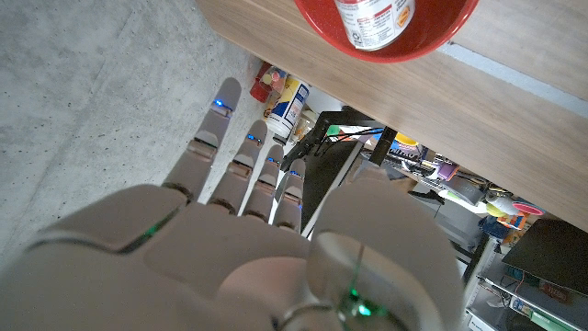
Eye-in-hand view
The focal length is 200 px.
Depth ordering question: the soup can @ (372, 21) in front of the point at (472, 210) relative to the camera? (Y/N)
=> Y.
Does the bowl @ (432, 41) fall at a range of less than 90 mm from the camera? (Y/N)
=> N.
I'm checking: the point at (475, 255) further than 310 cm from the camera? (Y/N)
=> N.
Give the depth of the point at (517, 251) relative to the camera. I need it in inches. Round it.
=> 30 in.
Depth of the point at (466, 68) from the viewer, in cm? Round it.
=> 25 cm.
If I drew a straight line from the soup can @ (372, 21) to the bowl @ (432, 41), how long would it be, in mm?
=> 56 mm.
